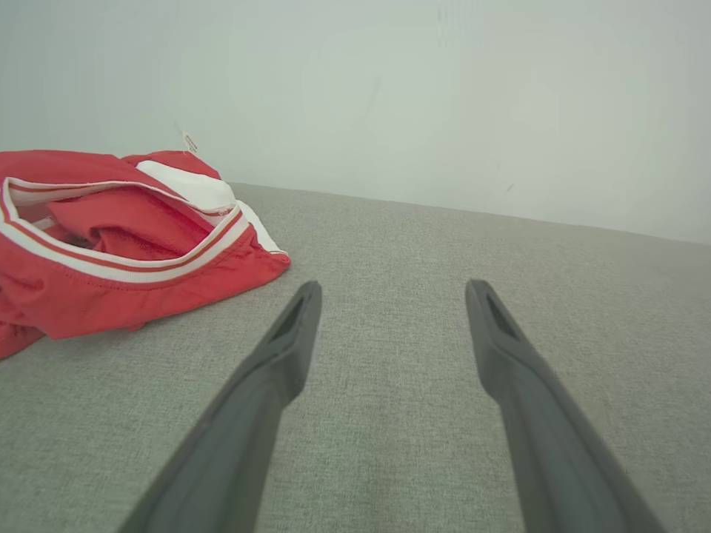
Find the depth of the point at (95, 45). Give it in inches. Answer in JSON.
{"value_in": 23.7}
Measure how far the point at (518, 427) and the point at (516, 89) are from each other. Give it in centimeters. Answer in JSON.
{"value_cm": 64.8}
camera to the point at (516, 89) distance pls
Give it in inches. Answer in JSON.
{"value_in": 22.8}
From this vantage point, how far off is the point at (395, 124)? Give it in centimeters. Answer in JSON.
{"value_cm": 62.2}
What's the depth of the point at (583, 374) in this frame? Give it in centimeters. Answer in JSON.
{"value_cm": 24.4}
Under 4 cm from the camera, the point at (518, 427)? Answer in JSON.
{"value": false}
